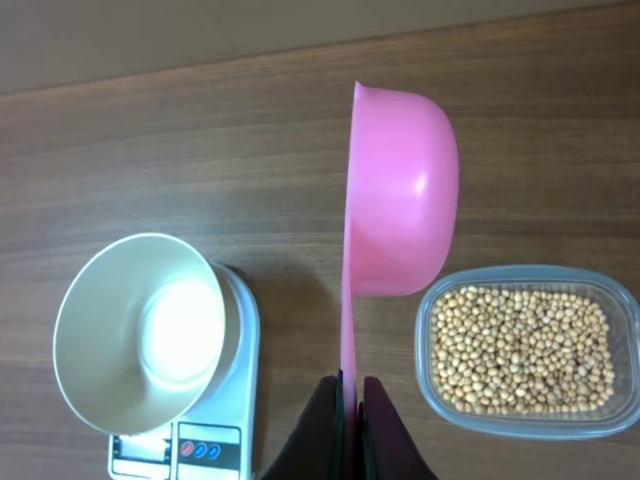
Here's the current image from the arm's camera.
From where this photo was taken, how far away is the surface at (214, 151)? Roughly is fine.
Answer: 52 centimetres
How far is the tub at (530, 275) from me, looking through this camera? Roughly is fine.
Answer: 31 centimetres
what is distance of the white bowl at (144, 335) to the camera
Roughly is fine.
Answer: 44 centimetres
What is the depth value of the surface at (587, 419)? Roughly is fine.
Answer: 29 centimetres
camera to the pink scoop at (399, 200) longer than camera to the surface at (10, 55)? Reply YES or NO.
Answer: NO
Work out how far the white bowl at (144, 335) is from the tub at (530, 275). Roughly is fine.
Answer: 36 centimetres
